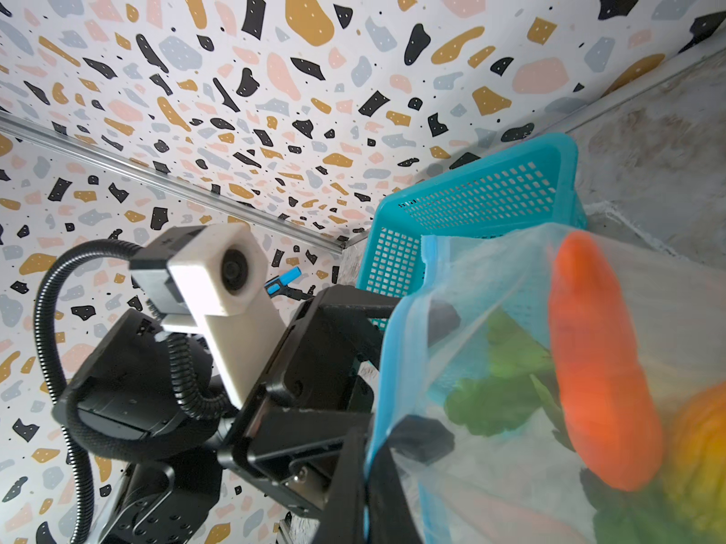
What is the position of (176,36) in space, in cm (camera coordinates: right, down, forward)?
(-25.8, -30.6, 42.1)

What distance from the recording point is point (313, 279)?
95.0 cm

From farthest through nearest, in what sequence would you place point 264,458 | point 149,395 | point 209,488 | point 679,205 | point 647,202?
point 647,202
point 679,205
point 209,488
point 149,395
point 264,458

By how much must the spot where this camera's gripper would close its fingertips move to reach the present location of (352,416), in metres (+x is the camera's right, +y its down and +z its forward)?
(-0.004, 0.004, 0.027)

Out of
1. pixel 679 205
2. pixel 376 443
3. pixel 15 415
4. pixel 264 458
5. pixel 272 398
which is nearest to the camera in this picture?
pixel 376 443

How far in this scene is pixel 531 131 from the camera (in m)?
0.447

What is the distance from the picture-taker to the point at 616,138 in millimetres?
330

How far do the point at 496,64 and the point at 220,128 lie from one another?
1.587 feet

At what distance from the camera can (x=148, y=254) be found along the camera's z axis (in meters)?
0.124

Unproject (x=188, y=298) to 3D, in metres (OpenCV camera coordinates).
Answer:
(-0.071, 0.010, 0.125)

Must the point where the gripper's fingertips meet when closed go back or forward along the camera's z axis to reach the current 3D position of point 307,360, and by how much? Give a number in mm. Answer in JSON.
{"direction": "forward", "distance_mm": 70}

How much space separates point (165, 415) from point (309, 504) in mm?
102

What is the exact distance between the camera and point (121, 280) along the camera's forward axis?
0.733 metres

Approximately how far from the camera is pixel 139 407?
172mm

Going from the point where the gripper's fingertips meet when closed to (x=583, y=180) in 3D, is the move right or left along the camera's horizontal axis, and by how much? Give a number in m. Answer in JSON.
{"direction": "right", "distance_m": 0.255}

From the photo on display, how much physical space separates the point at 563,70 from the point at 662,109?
111 millimetres

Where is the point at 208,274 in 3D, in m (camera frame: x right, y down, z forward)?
(-0.060, 0.001, 0.119)

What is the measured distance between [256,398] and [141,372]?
7.6 centimetres

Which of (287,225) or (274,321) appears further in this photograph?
(287,225)

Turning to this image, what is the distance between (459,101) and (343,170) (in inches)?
10.55

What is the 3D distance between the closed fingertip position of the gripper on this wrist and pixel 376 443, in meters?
0.015

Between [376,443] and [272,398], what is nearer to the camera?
[376,443]

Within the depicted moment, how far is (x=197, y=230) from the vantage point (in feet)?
0.440

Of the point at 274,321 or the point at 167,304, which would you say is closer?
the point at 167,304

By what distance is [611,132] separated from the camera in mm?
336

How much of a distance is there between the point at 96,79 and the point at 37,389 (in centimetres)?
59.3

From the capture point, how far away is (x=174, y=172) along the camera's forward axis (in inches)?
29.95
